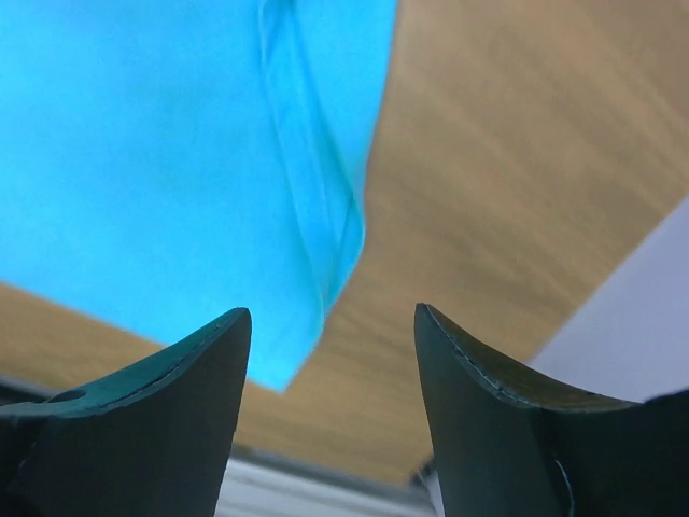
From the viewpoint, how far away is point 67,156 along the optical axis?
0.19 m

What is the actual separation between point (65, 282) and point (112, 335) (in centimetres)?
3.8

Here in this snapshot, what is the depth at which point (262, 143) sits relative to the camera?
0.20 metres

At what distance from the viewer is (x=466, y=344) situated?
10.5 centimetres

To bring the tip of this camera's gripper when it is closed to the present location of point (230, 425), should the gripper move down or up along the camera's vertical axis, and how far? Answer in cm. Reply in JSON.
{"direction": "down", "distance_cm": 2.9}

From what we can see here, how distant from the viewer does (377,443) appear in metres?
0.32

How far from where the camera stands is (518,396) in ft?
0.23

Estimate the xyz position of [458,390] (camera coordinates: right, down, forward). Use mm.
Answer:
(25, 28, 93)

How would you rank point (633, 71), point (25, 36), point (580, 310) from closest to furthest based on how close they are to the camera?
1. point (25, 36)
2. point (633, 71)
3. point (580, 310)

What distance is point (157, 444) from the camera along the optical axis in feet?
0.25

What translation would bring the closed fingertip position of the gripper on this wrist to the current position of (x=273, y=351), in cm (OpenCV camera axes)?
(-3.9, 3.5, 10.8)

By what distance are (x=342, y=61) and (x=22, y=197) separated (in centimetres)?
15.7

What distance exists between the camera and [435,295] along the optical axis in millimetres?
259

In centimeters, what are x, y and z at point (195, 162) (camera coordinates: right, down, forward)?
(-7.0, -4.6, 19.7)

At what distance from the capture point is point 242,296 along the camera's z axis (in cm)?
23.6

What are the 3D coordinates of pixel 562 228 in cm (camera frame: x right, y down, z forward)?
(12.8, -2.0, 25.2)

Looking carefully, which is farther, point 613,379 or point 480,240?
point 613,379

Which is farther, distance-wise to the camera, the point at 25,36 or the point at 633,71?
the point at 633,71

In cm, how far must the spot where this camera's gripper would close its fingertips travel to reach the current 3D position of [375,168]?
9.5

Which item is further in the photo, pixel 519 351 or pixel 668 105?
pixel 519 351

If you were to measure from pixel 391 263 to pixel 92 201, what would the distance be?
0.506 feet

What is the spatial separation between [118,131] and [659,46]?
0.26 metres

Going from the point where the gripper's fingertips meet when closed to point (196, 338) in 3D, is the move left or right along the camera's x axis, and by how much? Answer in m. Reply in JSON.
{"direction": "left", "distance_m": 0.034}

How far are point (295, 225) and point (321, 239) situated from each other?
0.02 meters

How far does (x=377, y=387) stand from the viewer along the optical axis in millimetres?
288

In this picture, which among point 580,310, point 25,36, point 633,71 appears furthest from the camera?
point 580,310

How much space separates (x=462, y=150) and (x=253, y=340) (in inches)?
6.22
